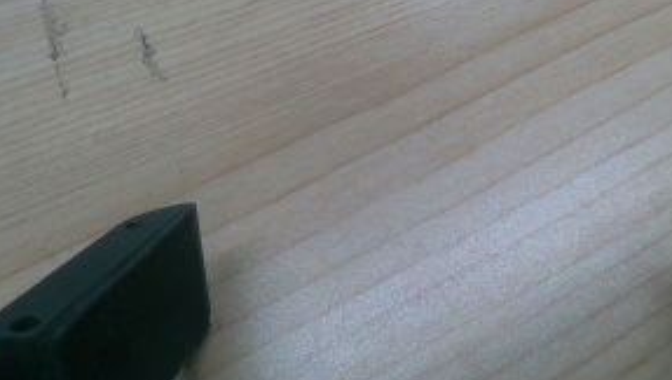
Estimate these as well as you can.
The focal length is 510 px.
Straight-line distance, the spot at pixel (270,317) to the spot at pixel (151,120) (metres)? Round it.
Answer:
From the spot at pixel (270,317) to the spot at pixel (151,120) it is 0.06 m.
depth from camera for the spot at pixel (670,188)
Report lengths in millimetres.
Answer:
The spot at pixel (670,188) appears at a camera distance of 102 mm.
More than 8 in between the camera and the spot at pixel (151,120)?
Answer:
no
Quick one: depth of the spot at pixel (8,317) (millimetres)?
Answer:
The spot at pixel (8,317) is at a depth of 61 mm.
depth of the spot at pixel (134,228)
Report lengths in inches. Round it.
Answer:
The distance from the camera to the spot at pixel (134,228) is 3 in.
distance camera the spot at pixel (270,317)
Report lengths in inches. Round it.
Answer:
The spot at pixel (270,317) appears at a camera distance of 4 in.
